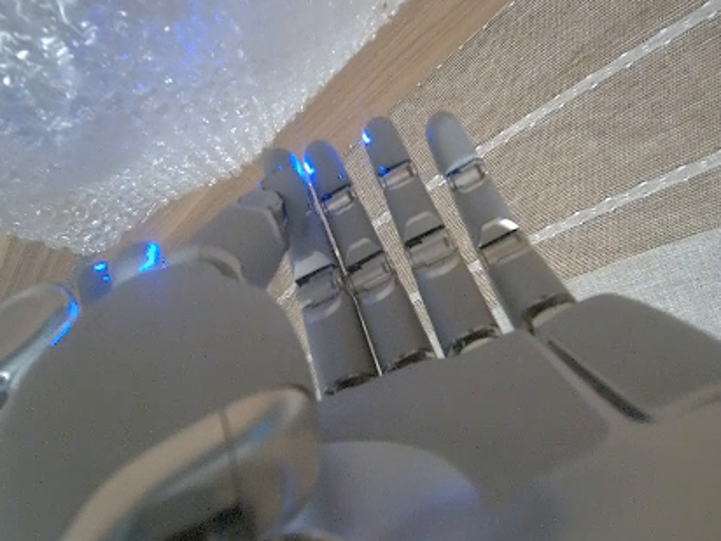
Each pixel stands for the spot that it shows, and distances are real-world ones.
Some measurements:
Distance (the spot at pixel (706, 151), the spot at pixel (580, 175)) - 96 millimetres
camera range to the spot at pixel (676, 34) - 317 millimetres
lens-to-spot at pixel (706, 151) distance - 322 millimetres
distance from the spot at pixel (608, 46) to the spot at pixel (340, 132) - 279 millimetres
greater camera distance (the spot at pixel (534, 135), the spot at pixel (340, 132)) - the spot at pixel (340, 132)
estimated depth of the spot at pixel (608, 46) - 345 millimetres
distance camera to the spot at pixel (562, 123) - 378 millimetres
